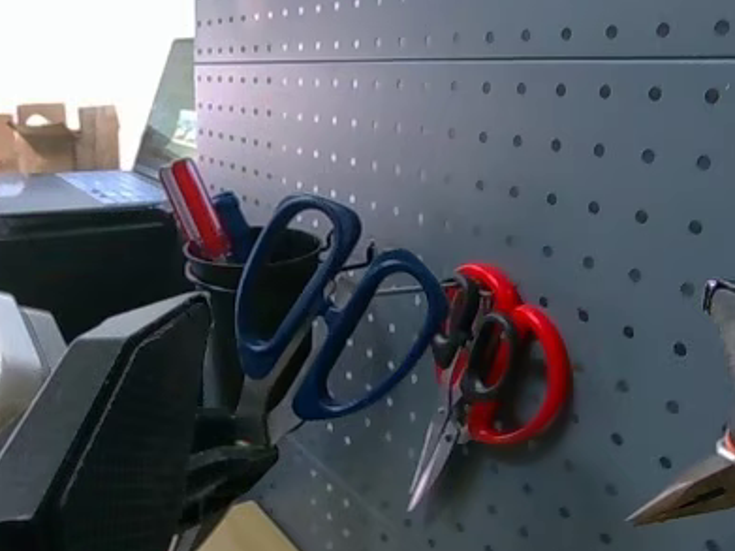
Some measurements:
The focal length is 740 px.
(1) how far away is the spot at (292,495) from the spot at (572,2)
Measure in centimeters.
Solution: 44.0 centimeters.
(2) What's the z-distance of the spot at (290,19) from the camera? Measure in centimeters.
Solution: 51.2 centimeters.
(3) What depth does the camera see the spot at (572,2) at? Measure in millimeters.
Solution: 299 millimeters.
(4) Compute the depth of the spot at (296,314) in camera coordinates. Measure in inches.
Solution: 10.9 inches.
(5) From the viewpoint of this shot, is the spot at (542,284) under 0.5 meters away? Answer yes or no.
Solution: Yes.
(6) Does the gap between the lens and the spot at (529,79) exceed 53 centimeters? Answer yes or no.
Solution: No.
